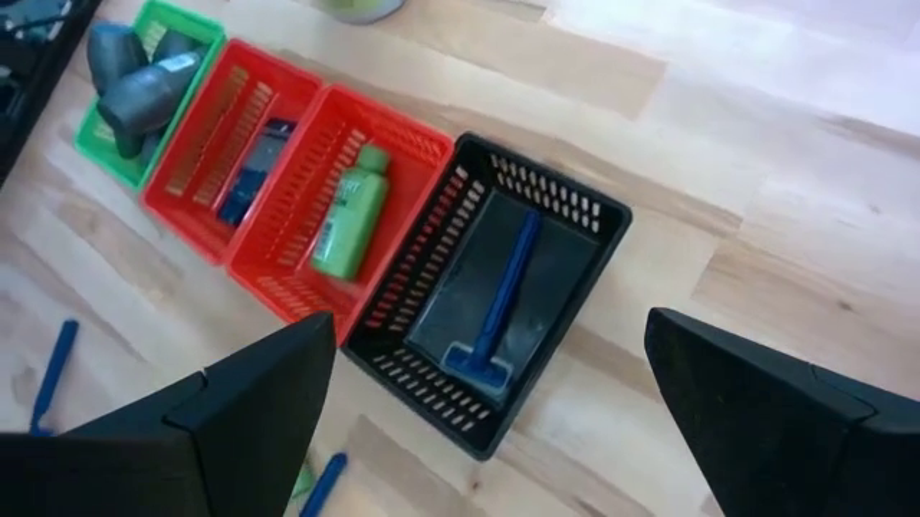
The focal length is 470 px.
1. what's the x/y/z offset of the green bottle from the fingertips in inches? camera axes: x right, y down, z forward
(-3.5, -1.5, 8.8)
